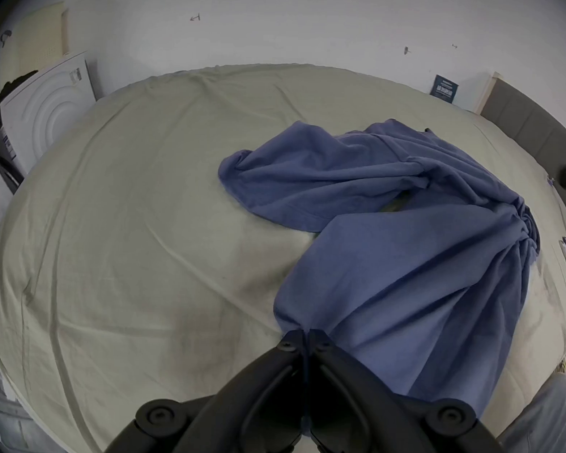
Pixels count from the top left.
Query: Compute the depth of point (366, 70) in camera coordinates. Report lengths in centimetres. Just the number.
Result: 77
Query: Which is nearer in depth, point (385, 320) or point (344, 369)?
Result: point (344, 369)
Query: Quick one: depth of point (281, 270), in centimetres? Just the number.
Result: 15
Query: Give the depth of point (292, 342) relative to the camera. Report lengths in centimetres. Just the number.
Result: 9
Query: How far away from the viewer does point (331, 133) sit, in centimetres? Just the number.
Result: 27
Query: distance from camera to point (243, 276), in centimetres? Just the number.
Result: 15
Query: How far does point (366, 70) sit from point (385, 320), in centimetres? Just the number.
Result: 110
